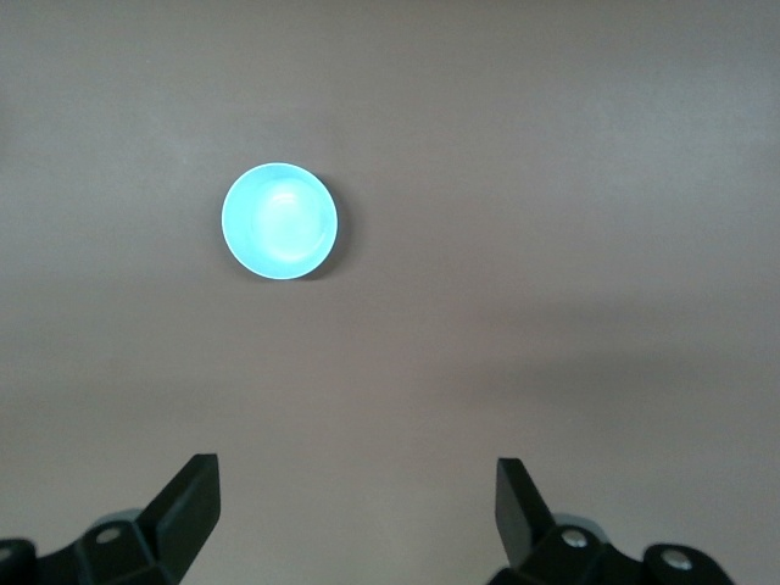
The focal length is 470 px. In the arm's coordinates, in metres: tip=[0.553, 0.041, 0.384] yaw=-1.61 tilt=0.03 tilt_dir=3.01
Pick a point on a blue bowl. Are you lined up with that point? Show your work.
Blue bowl: pixel (280, 219)
Going straight down, the gripper lands at: (381, 296)
Gap right in the picture ~ -0.112 m
Gap up in the picture ~ 0.089 m
Picture right, in the arm's axes = (cos(yaw), sin(yaw)) = (cos(-1.61), sin(-1.61)) = (-0.039, -0.999)
Picture up, in the arm's axes = (-sin(yaw), cos(yaw)) = (0.999, -0.039)
Move = gap right * picture right + gap up * picture up = -0.112 * (-0.039, -0.999) + 0.089 * (0.999, -0.039) = (0.093, 0.108) m
New position = tip + move = (0.553, 0.041) + (0.093, 0.108) = (0.646, 0.149) m
Distance to move = sqrt(0.093**2 + 0.108**2) = 0.143 m
Lined up (within 0.02 m)? 0.143 >= 0.02, so no
